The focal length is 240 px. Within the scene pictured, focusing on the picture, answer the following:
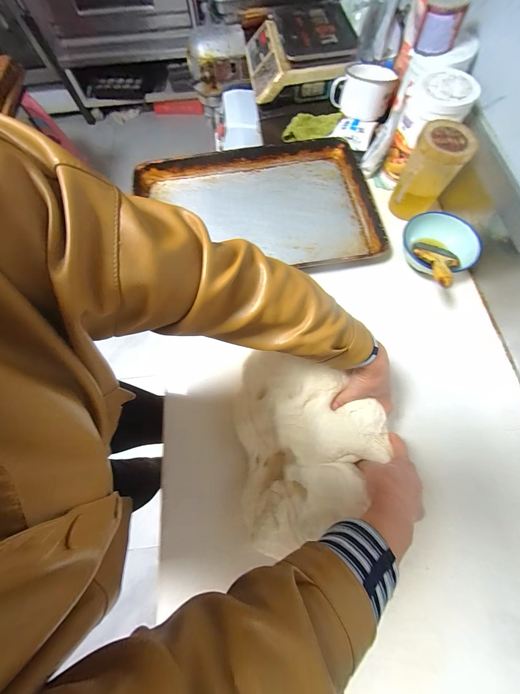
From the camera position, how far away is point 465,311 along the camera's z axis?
0.558 meters

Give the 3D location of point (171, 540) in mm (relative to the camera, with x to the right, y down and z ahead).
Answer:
(-150, 326, 405)

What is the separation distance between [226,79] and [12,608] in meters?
1.779

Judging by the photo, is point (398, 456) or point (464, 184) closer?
point (398, 456)

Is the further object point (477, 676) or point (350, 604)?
point (477, 676)

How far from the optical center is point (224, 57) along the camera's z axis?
3.646 ft

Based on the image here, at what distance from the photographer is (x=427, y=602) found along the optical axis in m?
0.384

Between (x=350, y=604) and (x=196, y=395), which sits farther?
(x=196, y=395)

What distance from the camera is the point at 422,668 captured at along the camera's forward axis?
0.356 m

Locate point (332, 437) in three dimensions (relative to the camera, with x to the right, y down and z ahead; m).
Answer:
(0.110, 0.136, 0.363)

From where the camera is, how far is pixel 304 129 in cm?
72.2

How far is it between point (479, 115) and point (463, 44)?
144mm

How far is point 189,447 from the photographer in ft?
1.559

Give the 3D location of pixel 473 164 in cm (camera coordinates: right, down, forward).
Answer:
(48.6, -41.4, 54.7)

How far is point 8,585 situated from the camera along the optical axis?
0.126 meters

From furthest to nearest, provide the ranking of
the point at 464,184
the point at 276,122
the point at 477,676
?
the point at 276,122, the point at 464,184, the point at 477,676

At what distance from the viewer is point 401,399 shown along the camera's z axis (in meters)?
0.490

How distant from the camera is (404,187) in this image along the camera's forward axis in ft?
1.801

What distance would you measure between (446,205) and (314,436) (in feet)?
2.246

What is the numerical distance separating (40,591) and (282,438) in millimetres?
305

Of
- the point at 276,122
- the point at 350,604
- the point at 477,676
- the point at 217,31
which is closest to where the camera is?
the point at 350,604

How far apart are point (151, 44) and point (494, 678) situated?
10.190 feet

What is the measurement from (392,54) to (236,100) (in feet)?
1.689
